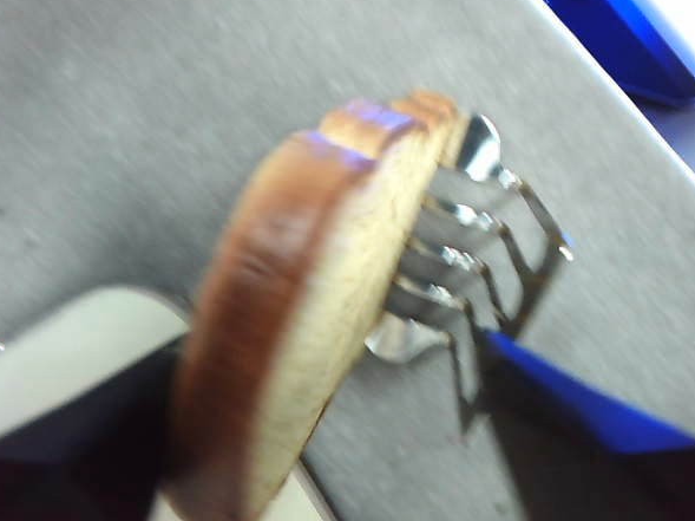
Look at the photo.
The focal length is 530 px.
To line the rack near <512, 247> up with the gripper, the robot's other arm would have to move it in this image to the left.
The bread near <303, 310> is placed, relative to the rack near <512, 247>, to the left in this shot.
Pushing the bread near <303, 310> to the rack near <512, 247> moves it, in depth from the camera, farther
